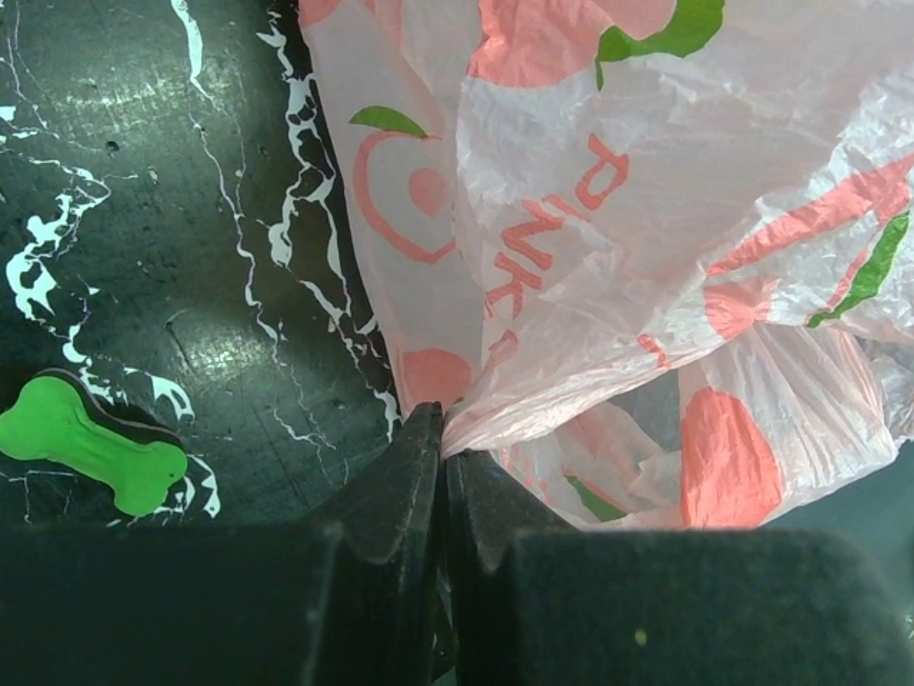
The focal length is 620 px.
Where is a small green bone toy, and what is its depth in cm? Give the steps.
Location: (89, 443)
Endpoints: (15, 402), (176, 483)
Size in pixels = √((176 - 15)² + (483 - 402)²) = 180 px
Physical size ≈ 7.1 cm
Depth = focal length × physical size / size in pixels = 620 × 7.1 / 180 = 24.5 cm
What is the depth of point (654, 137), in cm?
12.8
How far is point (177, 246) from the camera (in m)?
0.280
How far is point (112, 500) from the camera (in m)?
0.283
